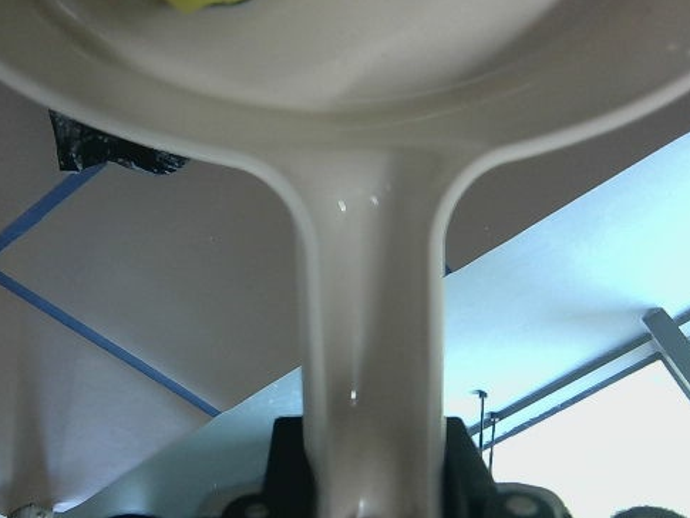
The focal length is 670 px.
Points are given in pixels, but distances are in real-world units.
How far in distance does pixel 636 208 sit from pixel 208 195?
140.8cm

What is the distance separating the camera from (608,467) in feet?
6.356

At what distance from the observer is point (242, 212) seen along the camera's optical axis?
451 millimetres

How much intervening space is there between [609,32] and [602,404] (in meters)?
2.048

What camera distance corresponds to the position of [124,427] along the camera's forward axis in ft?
1.880

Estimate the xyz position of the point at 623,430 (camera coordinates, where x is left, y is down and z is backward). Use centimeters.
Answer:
(-82.0, 50.5, -196.1)

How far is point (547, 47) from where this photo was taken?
0.650 ft

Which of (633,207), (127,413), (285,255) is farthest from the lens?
(633,207)

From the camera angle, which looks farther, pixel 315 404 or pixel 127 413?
pixel 127 413

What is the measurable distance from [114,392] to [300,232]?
449 mm

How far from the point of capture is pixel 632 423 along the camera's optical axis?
1955mm

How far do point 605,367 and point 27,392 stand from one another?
1822 mm

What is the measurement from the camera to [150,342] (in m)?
0.512

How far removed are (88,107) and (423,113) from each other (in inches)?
3.67

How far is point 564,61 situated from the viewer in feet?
0.636

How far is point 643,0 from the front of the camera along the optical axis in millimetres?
183

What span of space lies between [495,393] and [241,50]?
6.345 feet

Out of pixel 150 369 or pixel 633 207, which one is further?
pixel 633 207

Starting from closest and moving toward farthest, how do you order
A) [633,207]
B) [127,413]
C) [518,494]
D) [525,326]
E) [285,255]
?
[518,494] → [285,255] → [127,413] → [633,207] → [525,326]

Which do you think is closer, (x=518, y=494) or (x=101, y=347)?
(x=518, y=494)

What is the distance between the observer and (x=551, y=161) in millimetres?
469

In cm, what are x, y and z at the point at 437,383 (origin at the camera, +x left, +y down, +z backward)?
(-2.0, 2.7, -14.3)

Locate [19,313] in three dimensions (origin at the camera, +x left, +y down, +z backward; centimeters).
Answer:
(23.5, 3.9, -47.2)
